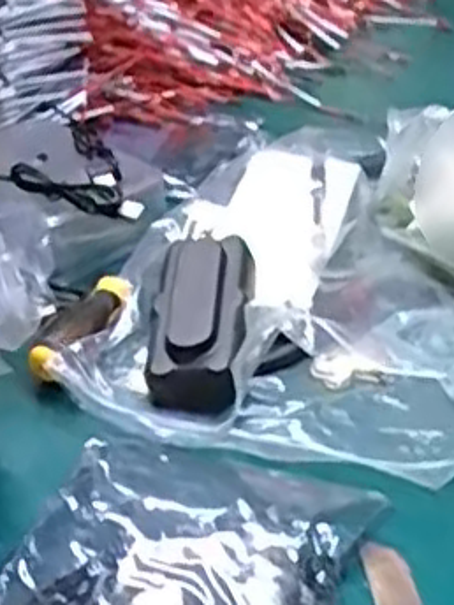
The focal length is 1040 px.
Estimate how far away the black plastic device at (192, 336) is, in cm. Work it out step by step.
Edges: (209, 236), (184, 413)
True span ≈ 9.1 cm
Apparent span = sqrt((209 - 184)^2 + (413 - 236)^2) = 179 px
Distance = focal length * true span / apparent span = 1040 * 9.1 / 179 = 52.9 cm
